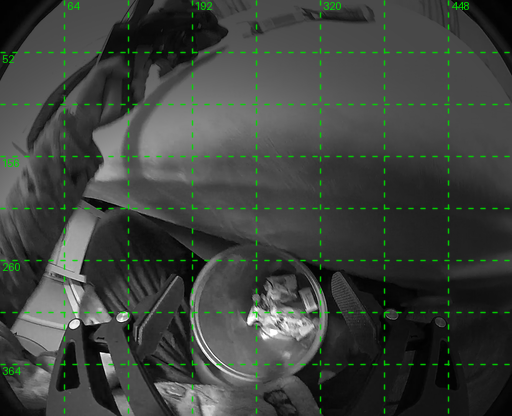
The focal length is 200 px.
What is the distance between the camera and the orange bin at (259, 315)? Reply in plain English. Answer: Maybe 44.9 centimetres.
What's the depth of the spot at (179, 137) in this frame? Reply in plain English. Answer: 15.3 centimetres, roughly.
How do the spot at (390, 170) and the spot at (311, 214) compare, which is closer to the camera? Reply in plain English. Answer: The spot at (390, 170) is in front.
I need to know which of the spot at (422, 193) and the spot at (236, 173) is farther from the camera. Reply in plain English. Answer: That's the spot at (236, 173).
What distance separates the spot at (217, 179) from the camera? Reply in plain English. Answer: About 16.1 centimetres from the camera.
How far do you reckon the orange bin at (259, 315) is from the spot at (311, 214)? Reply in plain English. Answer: It's about 37.8 centimetres.
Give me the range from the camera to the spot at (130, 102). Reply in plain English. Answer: Somewhere near 15.9 centimetres.
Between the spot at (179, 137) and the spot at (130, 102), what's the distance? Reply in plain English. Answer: About 9.7 centimetres apart.
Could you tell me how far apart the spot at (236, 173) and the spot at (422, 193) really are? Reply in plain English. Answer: They're about 12.9 centimetres apart.
